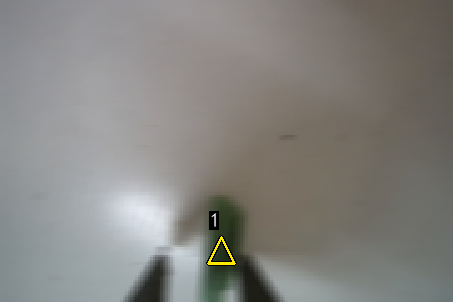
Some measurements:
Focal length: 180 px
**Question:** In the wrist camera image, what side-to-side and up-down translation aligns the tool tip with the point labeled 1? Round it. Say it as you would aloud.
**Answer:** one centimetre right, one centimetre up

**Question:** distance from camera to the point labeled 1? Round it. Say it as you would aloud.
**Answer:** nine centimetres

